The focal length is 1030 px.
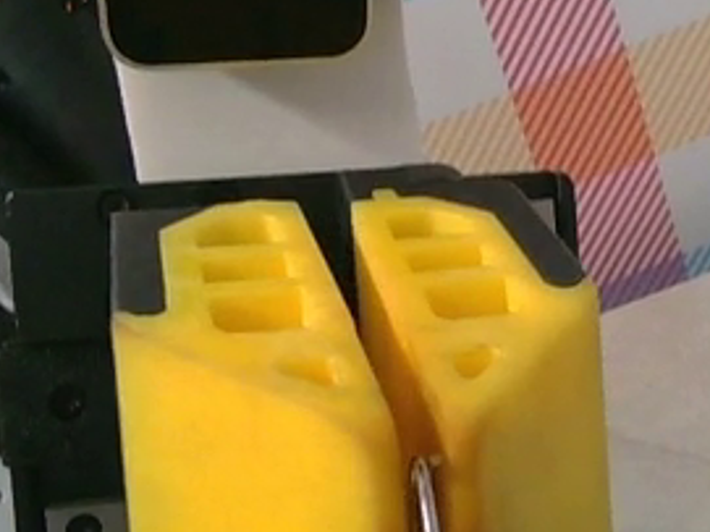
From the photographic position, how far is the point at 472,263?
133mm

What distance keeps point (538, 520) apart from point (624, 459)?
1.708ft

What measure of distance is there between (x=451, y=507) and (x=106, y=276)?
0.085 meters

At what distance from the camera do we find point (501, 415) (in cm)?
9.8

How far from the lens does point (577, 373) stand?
106 millimetres

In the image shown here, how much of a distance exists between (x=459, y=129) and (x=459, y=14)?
0.269 ft

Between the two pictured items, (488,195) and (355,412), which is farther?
(488,195)

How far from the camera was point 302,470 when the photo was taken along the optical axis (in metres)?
0.097

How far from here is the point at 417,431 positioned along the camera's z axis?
0.337ft

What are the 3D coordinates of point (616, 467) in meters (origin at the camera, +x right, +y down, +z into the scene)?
(0.153, 0.117, 0.591)

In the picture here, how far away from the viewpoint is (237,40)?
165 millimetres

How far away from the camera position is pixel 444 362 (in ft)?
0.344

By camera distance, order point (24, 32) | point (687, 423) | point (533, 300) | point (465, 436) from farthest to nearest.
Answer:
point (687, 423)
point (24, 32)
point (533, 300)
point (465, 436)

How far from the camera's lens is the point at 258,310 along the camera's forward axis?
0.389 ft

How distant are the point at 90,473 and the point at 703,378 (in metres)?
0.529

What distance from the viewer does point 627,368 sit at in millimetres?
667

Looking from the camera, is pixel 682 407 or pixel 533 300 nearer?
pixel 533 300

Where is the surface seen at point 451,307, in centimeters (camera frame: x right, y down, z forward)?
(1.1, 0.5, 12.0)

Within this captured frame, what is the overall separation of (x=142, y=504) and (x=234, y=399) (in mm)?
17

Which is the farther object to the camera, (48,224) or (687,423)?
(687,423)

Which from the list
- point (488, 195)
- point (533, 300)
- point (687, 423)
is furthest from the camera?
point (687, 423)

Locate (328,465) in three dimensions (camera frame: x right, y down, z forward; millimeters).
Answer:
(-2, 18, 95)

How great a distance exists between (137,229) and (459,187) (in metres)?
0.047
